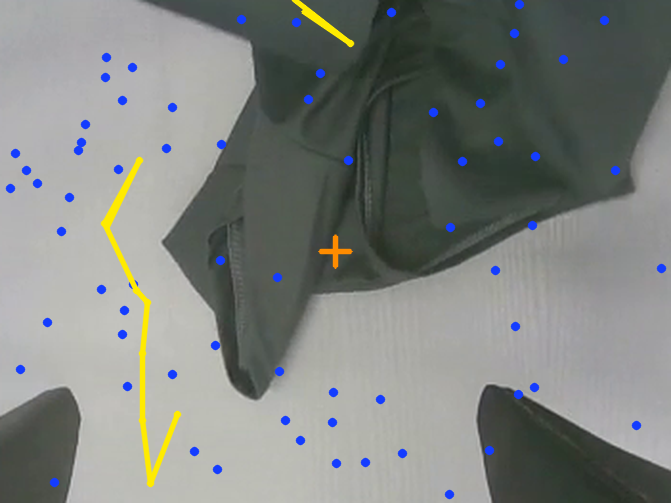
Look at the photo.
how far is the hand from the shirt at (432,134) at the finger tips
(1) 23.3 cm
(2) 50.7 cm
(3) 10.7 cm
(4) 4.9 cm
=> (1) 23.3 cm
